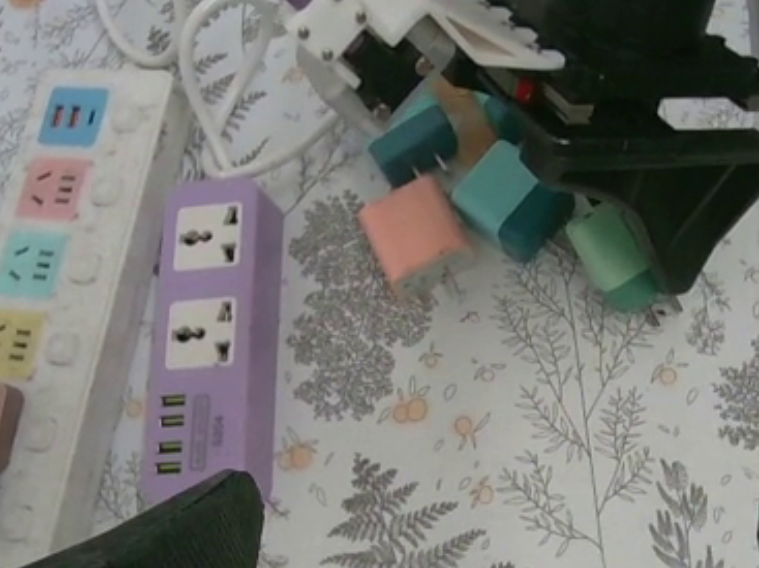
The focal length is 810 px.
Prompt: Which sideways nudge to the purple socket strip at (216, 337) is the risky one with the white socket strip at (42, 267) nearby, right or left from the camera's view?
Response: Left

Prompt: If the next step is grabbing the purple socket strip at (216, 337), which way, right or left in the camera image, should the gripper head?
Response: Left

